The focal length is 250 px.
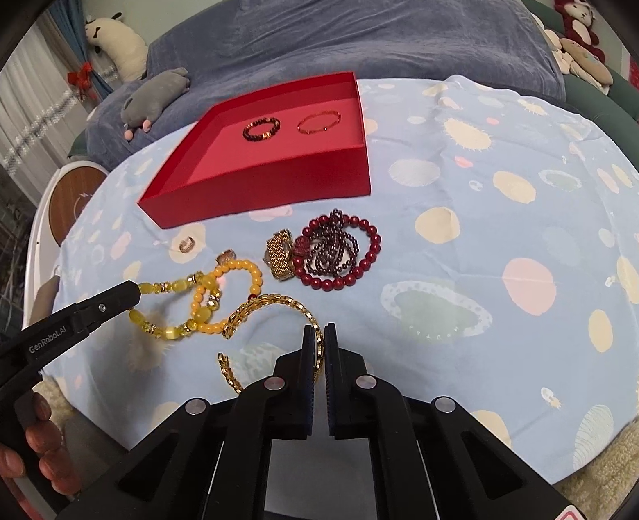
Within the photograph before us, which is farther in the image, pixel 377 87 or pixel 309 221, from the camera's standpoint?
pixel 377 87

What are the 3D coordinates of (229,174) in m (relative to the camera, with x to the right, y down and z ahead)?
(-0.074, -0.071, 0.193)

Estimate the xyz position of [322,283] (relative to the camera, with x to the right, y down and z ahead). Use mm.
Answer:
(2, 16, 169)

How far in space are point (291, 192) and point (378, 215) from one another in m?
0.075

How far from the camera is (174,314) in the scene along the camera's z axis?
0.188m

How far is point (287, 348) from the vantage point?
5.99 inches

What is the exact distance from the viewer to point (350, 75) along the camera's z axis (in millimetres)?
303

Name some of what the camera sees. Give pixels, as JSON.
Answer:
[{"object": "gold chain bangle", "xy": [269, 306]}]

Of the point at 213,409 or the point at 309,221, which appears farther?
the point at 309,221

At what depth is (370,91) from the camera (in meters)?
0.350

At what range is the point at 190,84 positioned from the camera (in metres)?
1.032

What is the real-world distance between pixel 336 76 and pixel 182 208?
28.6 cm

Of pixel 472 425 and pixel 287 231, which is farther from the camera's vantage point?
pixel 287 231

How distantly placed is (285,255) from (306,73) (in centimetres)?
83.9

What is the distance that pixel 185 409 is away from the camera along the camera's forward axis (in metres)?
0.061

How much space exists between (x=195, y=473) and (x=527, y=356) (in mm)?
174

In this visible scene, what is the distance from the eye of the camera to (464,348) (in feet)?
0.412

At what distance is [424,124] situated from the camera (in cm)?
26.0
